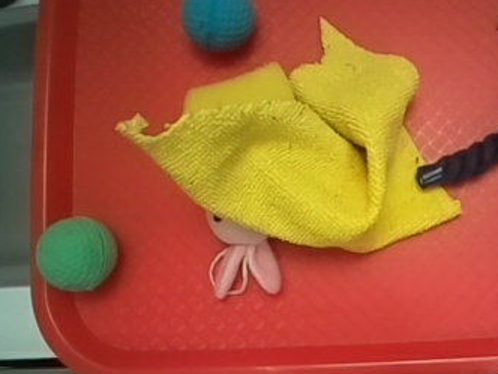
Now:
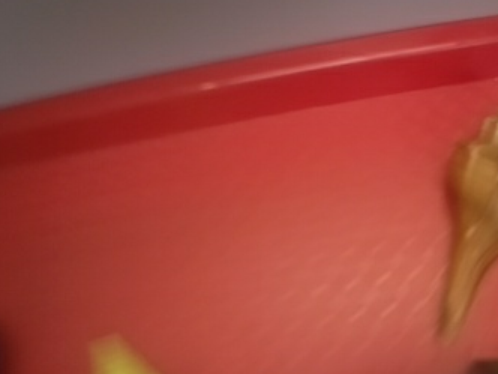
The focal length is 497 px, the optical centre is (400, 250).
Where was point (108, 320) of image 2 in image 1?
[328, 8]
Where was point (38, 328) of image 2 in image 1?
[282, 7]
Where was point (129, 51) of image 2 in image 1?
out of view
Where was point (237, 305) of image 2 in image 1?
[408, 10]
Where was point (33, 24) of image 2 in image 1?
out of view
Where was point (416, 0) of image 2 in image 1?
out of view
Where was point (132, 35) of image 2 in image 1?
out of view
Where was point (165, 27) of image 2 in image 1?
out of view
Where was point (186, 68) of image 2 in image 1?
out of view
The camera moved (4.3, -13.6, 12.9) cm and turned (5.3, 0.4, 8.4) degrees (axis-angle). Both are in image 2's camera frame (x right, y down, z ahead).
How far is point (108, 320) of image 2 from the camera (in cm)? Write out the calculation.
In image 1: (328, 8)
Lens distortion: too large to triangulate
Estimated depth ≈ 17.7 cm
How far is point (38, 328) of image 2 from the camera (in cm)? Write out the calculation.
In image 1: (282, 7)
Lens distortion: too large to triangulate
Estimated depth ≈ 17.6 cm
